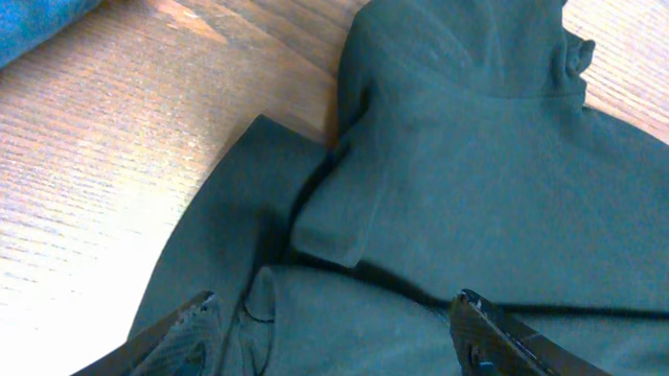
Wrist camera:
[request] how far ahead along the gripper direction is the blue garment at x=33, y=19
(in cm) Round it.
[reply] approximately 7 cm
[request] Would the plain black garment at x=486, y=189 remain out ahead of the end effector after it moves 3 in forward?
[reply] yes
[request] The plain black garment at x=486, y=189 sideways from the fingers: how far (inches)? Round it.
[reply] right 4 in
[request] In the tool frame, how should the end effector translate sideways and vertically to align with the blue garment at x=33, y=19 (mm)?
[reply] left 112 mm, then up 74 mm
